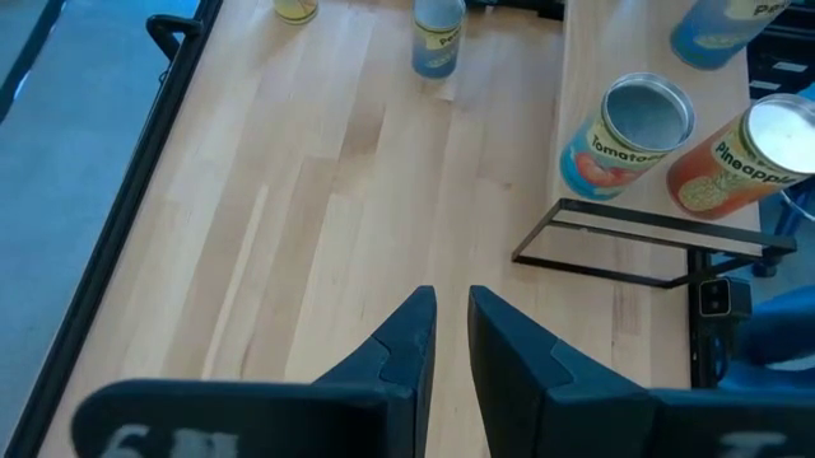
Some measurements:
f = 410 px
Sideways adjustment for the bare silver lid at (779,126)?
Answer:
right 27.1cm
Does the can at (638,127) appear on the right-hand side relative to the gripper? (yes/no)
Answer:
yes
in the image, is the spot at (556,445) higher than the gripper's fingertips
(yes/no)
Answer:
no
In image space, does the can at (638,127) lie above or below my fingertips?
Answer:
above
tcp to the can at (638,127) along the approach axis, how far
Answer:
~22.2cm
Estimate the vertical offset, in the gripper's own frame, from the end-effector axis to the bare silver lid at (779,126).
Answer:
up 2.6cm
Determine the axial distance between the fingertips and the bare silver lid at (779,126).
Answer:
~22.6cm
